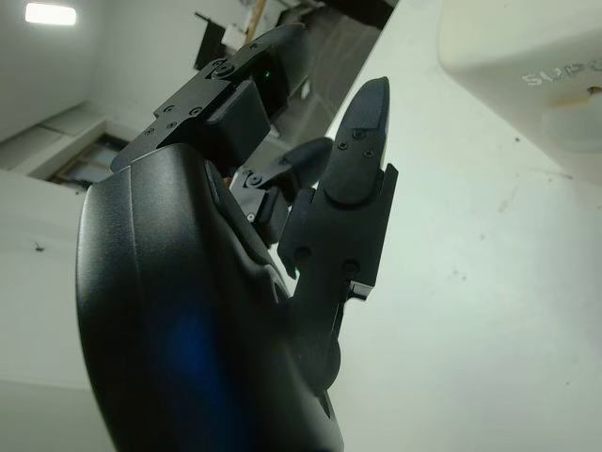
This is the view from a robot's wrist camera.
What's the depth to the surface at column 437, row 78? 0.9 feet
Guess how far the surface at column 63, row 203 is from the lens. 7.0 feet
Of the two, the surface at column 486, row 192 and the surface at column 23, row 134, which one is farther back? the surface at column 23, row 134
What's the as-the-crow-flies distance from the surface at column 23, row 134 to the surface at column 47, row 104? 1.2 feet
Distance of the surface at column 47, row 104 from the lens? 8.6 feet
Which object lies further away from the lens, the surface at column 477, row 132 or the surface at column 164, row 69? the surface at column 164, row 69
